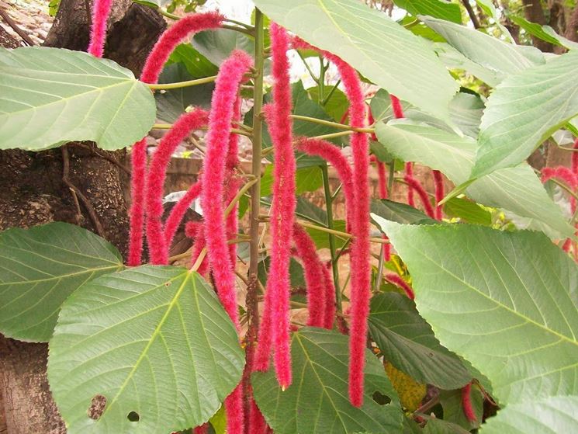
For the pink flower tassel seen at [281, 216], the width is 1.7cm.
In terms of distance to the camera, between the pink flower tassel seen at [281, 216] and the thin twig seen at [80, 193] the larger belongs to the thin twig.
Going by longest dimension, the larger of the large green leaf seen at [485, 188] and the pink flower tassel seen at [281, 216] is the pink flower tassel.
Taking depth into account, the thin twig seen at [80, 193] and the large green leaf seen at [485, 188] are 43.2cm apart.
